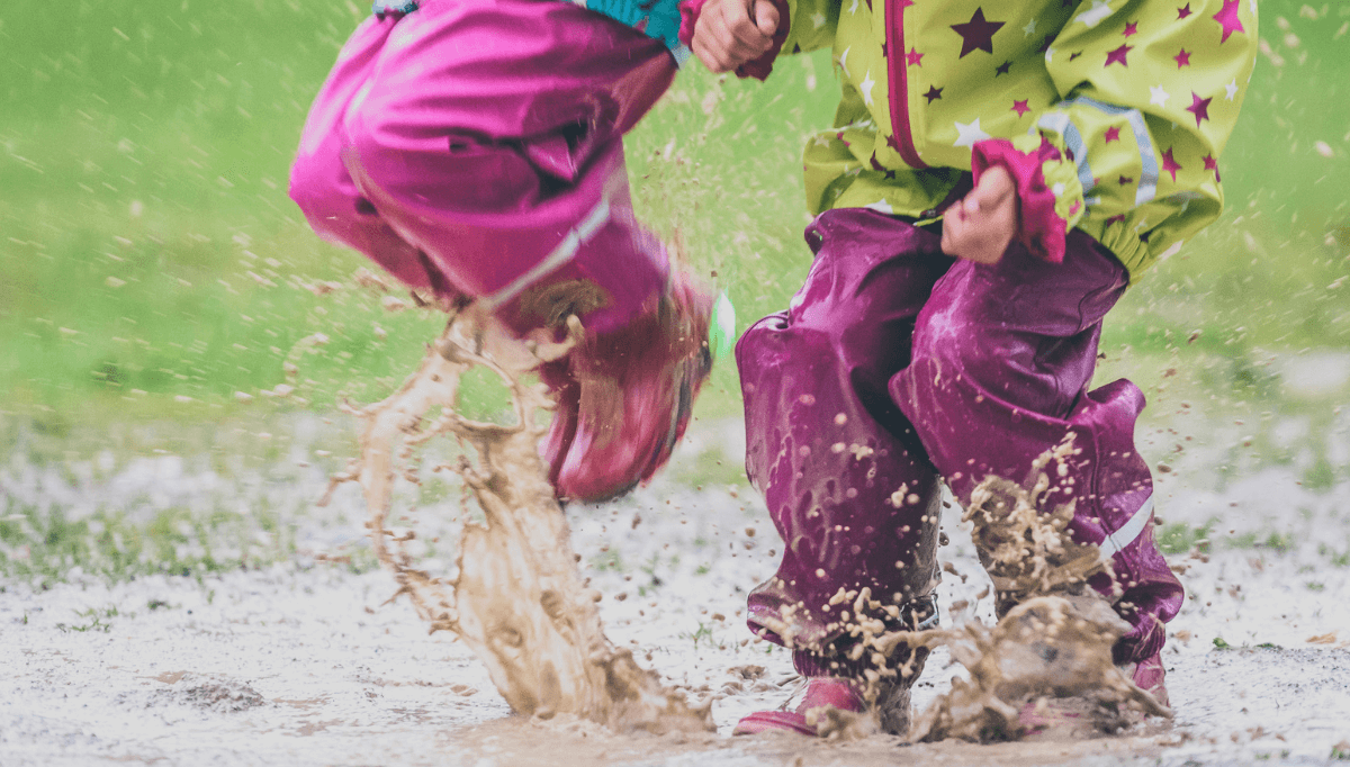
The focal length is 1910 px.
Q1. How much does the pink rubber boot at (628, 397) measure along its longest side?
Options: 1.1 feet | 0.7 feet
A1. 0.7 feet

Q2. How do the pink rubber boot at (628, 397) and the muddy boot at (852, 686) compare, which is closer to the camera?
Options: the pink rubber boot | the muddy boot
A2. the muddy boot

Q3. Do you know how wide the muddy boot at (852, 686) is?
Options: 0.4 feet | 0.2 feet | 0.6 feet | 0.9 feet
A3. 0.2 feet

